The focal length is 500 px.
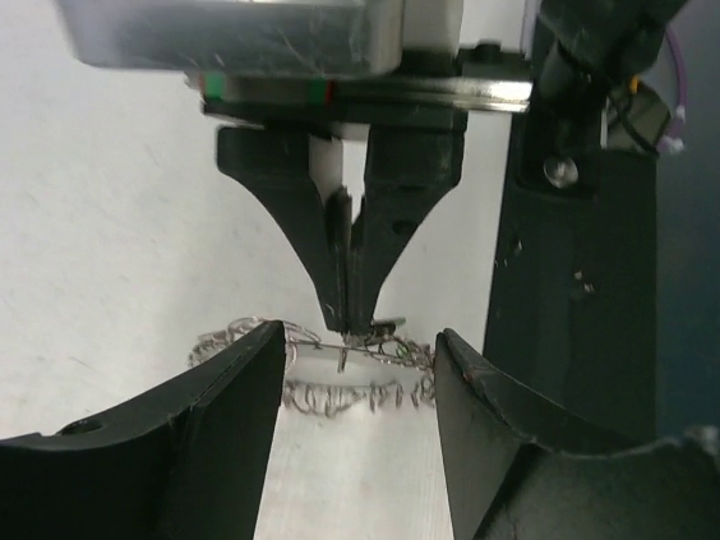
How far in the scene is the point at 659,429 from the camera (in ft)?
1.180

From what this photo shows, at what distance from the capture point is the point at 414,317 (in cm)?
38.5

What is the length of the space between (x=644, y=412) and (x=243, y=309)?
30.9 centimetres

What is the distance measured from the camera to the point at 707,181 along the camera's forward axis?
43.8 centimetres

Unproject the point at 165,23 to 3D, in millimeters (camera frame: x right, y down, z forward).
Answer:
(-28, -35, 72)

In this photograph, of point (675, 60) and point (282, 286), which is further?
point (675, 60)

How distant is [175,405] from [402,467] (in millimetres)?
291

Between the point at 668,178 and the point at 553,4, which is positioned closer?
the point at 553,4

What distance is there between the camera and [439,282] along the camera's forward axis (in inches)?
15.58

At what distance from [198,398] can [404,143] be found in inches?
2.95

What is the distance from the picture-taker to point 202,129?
440mm

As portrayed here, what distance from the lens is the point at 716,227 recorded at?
0.421 metres

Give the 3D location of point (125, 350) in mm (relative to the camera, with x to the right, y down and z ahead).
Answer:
(-171, 59, 370)

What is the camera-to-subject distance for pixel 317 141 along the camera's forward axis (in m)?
0.133

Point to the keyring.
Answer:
[351,396]

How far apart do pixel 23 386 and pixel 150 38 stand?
0.372m

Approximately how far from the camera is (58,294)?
384 millimetres

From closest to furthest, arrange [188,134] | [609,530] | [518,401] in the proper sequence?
1. [609,530]
2. [518,401]
3. [188,134]
